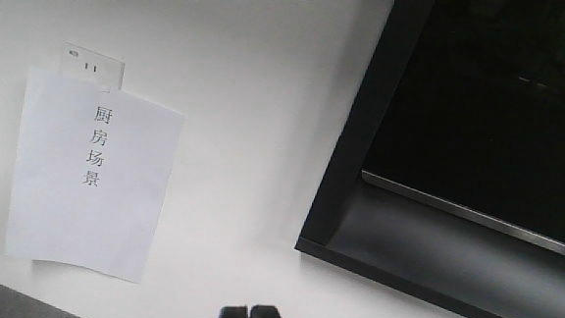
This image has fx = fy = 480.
Am I right that the paper sheet is wider than 0.35 m?
=> Nope
